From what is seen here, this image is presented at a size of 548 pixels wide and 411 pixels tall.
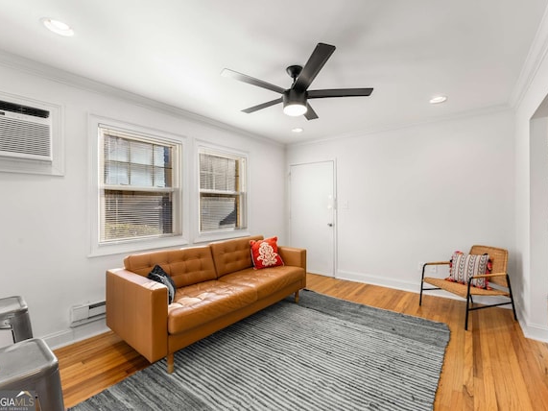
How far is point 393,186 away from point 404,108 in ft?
3.94

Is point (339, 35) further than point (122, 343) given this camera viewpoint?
No

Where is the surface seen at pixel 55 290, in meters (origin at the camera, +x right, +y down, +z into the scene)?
(-2.01, 0.78, 2.43)

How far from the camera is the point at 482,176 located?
3.26 m

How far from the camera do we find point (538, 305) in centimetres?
239

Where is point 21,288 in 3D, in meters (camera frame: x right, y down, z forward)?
(-2.15, 0.71, 2.26)

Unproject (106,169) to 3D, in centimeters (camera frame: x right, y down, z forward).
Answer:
(-181, -39, 284)

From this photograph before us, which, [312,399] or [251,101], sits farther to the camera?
[251,101]

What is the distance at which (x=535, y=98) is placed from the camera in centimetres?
221

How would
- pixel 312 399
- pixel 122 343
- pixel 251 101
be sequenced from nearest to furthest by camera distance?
pixel 312 399, pixel 122 343, pixel 251 101

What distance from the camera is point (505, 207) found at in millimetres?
3128

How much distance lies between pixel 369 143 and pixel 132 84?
335 centimetres

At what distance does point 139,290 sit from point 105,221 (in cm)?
120

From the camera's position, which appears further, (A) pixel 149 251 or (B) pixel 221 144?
(B) pixel 221 144

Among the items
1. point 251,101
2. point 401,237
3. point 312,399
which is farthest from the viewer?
point 401,237

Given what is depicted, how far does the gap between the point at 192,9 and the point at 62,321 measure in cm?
286

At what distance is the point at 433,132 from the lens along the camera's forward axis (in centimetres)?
359

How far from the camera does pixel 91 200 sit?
2657 millimetres

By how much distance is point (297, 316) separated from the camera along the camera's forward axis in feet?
9.79

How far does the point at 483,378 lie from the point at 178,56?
3.48 m

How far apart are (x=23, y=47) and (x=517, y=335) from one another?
5.05m

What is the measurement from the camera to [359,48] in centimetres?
201

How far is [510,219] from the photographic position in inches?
122
